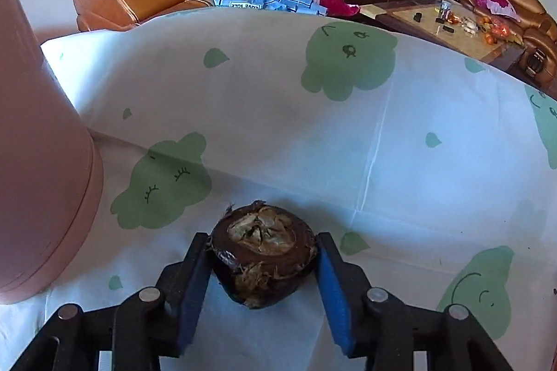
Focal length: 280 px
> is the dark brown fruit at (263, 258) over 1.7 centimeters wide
Yes
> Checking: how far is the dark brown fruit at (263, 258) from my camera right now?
Approx. 9.9 centimeters
